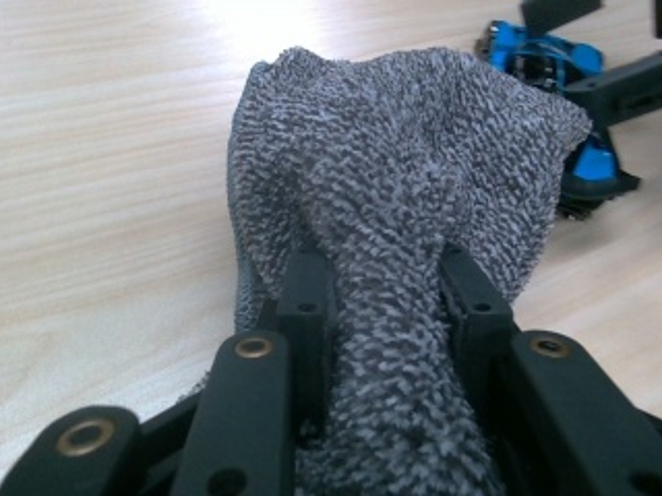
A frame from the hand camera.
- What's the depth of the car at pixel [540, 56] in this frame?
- Its depth is about 8.9 inches.
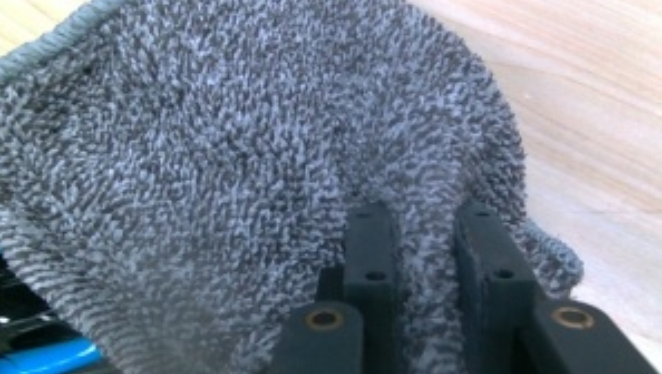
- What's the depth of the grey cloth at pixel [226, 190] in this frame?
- Its depth is about 4.3 inches.
